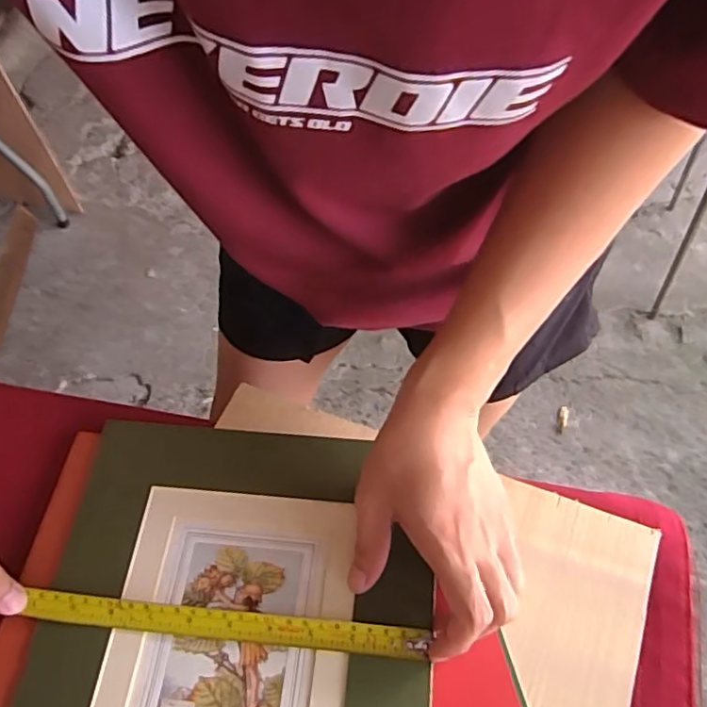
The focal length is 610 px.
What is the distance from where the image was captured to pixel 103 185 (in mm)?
1828

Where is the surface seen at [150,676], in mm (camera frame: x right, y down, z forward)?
(-123, 197, 342)

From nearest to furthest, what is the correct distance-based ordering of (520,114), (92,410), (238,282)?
(520,114) < (92,410) < (238,282)

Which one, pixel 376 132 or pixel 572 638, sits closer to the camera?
pixel 376 132

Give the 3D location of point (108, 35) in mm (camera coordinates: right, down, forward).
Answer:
(-102, -128, 267)

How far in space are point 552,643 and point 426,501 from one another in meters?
0.126

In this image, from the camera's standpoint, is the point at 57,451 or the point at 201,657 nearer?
the point at 201,657

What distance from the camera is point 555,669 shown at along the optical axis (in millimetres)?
342

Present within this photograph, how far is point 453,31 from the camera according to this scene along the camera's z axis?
22.5 centimetres

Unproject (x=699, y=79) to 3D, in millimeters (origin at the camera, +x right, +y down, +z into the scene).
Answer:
(148, -114, 282)

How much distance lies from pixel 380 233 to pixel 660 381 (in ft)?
3.992

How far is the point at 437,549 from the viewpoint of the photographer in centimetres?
32.0

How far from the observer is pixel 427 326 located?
1.625ft

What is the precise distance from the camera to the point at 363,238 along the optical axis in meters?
0.366

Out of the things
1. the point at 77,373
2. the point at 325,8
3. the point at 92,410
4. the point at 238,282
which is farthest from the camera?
the point at 77,373

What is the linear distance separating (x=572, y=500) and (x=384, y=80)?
291 mm

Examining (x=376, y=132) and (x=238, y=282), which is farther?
(x=238, y=282)

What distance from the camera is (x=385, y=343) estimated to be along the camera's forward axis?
4.746ft

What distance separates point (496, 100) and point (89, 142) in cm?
200.8

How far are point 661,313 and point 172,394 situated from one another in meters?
1.138

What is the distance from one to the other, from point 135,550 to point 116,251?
1.428 metres

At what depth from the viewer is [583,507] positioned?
402mm

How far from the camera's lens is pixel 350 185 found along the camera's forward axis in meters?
0.314
